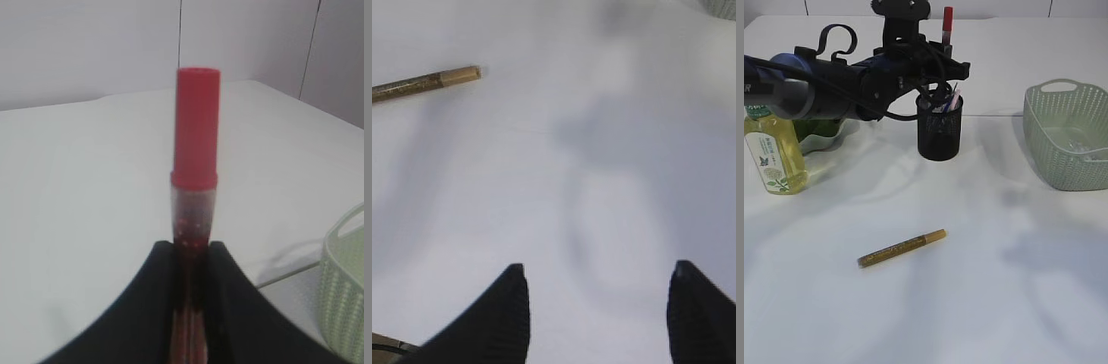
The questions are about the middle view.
Query: The gold glue pen at x=411, y=87 sits on which side of the fingers, left or right?
Result: left
Query: How far does the TCP still need to travel forward to reach the level of the gold glue pen at x=411, y=87?
Result: 28.1 centimeters
